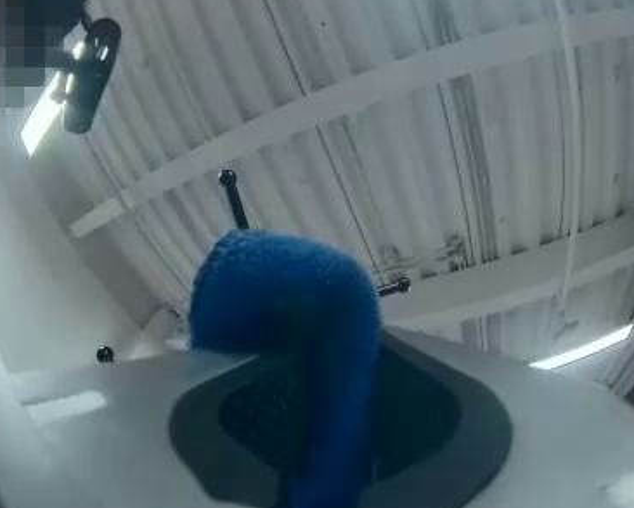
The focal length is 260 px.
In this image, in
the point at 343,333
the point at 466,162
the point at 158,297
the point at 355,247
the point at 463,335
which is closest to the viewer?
the point at 343,333

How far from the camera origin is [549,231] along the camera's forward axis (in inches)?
60.25

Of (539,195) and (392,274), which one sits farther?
(392,274)

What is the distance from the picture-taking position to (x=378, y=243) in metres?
1.898

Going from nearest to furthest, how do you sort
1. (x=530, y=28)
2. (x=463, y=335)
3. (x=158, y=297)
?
(x=530, y=28) → (x=463, y=335) → (x=158, y=297)

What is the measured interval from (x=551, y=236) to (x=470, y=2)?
173.7cm

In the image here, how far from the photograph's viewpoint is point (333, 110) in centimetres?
113.0

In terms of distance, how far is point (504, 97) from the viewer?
3.524 feet

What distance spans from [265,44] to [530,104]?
1.599 meters

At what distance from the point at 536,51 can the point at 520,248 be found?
4.678 ft

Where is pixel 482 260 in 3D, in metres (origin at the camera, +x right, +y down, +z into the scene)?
(1.266, 0.097, 1.815)

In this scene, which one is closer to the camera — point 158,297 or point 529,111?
point 529,111

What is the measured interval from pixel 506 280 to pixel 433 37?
166.4 centimetres

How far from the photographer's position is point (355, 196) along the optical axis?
1.688m

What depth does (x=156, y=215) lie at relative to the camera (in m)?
2.213

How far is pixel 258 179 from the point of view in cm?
175.8

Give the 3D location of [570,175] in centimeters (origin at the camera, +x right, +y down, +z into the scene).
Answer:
(170.1, -44.1, 123.7)

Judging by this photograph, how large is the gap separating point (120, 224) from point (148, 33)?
1.883 metres

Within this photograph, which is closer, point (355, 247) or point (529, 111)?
point (529, 111)

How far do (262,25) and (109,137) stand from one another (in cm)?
163.1

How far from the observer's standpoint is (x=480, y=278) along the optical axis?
1.752m

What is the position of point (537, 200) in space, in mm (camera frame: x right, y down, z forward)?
(1505, -304, 1405)

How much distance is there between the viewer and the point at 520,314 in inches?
82.92
